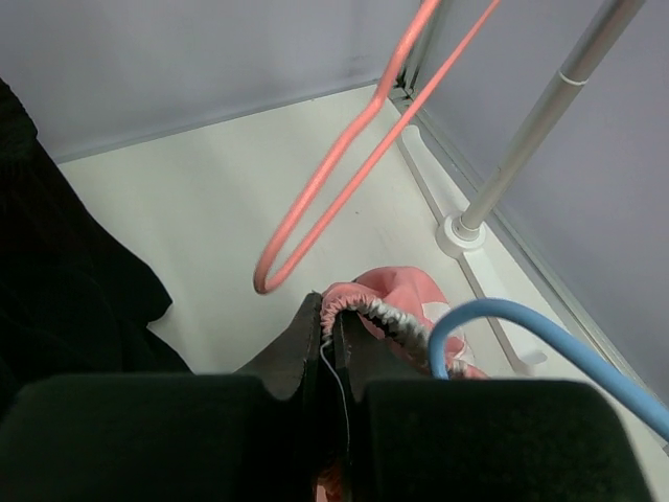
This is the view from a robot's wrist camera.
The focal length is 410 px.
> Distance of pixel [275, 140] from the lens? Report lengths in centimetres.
about 57.8 cm
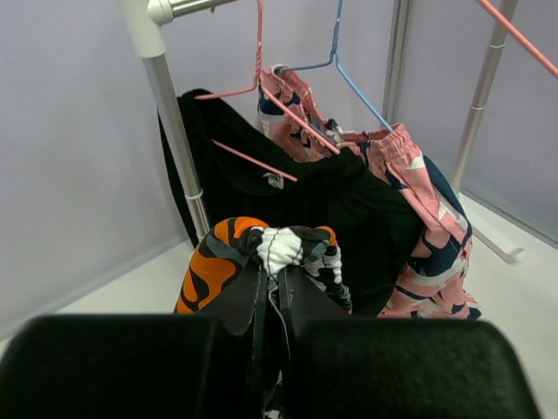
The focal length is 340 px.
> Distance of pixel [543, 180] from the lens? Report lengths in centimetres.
about 69.3 cm
